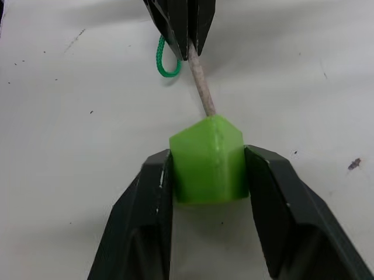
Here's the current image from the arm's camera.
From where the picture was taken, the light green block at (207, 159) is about 7.9 cm away.
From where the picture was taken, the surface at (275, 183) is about 6.5 cm away.
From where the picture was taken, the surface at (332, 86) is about 11.0 cm away.
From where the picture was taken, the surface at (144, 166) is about 7.7 cm away.
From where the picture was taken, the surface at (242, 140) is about 9.5 cm away.
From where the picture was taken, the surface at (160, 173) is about 7.2 cm away.
